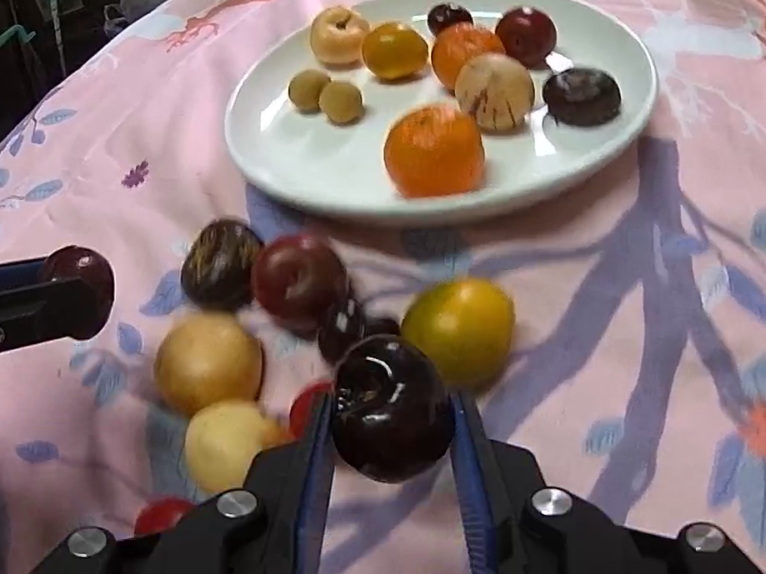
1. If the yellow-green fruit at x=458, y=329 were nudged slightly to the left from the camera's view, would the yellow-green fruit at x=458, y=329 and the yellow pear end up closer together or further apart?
Closer together
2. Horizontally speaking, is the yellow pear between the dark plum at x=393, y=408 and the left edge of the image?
Yes
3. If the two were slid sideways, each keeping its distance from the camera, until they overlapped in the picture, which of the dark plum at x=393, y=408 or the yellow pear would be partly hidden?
The yellow pear
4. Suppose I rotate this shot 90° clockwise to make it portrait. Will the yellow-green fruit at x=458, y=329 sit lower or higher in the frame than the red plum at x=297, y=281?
Lower
